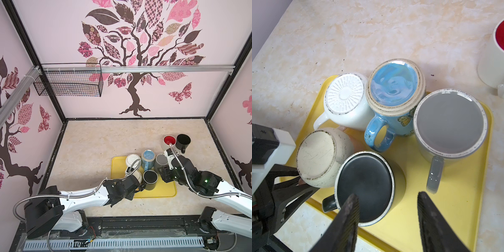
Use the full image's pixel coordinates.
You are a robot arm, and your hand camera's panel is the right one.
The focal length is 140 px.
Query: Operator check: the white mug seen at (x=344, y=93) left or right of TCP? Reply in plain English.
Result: To bring the tool in line with the white mug seen at (x=344, y=93), nudge it left.
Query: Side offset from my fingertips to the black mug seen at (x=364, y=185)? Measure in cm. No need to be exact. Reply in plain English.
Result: Seen from the wrist camera, the black mug seen at (x=364, y=185) is offset from the fingertips by 3 cm left.
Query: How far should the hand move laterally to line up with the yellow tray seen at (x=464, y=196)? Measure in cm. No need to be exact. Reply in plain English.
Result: The left/right displacement of the yellow tray seen at (x=464, y=196) relative to the tool tip is 12 cm right.
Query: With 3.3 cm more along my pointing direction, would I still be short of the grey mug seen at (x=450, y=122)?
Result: yep
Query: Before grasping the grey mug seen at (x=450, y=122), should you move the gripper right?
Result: yep
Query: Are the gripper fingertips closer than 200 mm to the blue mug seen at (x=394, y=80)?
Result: yep
